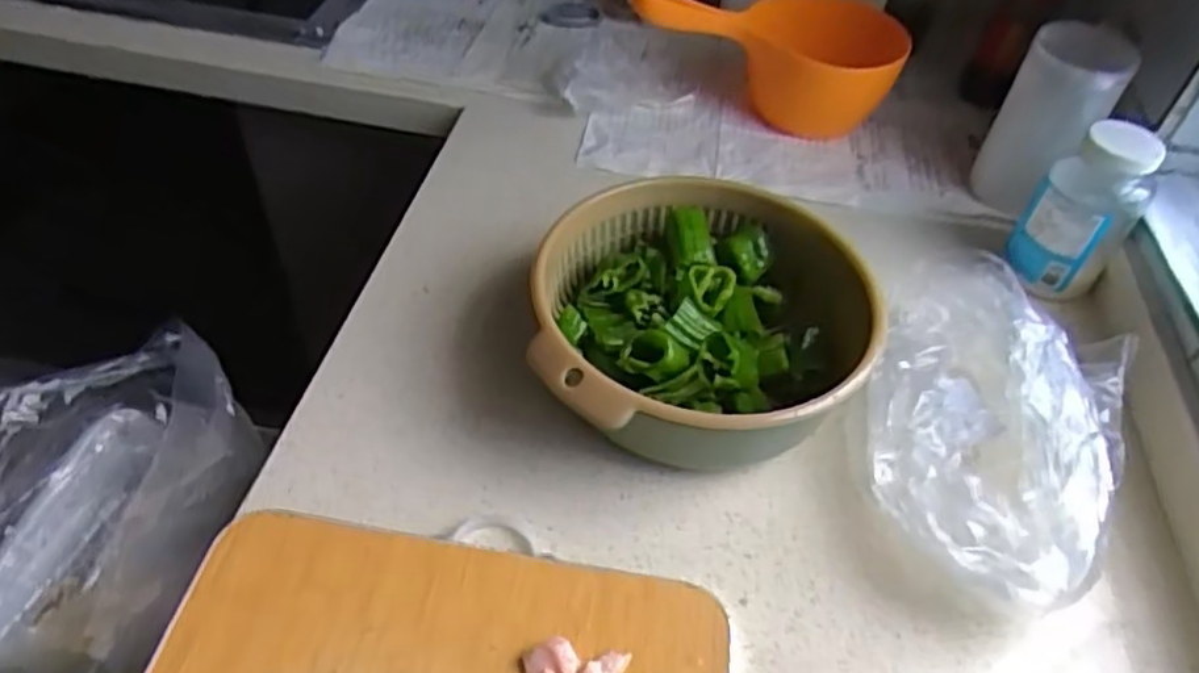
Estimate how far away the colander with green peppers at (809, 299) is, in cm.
57.7
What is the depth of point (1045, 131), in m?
0.700
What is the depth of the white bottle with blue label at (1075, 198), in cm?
66.5
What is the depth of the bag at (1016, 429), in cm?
54.2
